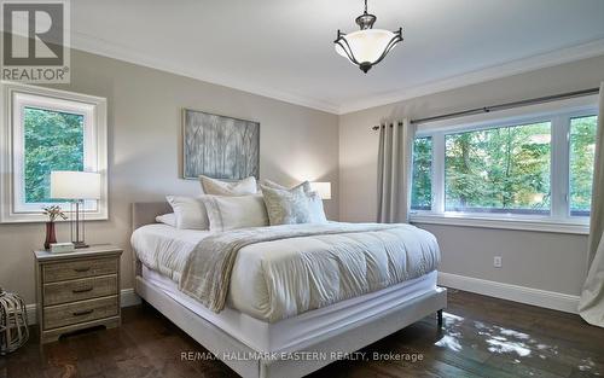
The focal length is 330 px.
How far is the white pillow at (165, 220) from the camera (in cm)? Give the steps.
Edges: (155, 217), (176, 223)
Actual size ≈ 20.7 cm
Apparent size = √((176 − 155)² + (223 − 217)²) = 22 px
Depth = focal length × actual size / apparent size = 330 × 20.7 / 22 = 310.5 cm
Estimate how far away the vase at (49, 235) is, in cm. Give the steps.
Edges: (51, 221), (48, 249)
Actual size ≈ 22.8 cm
Apparent size = √((51 − 48)² + (249 − 221)²) = 28 px
Depth = focal length × actual size / apparent size = 330 × 22.8 / 28 = 268.7 cm
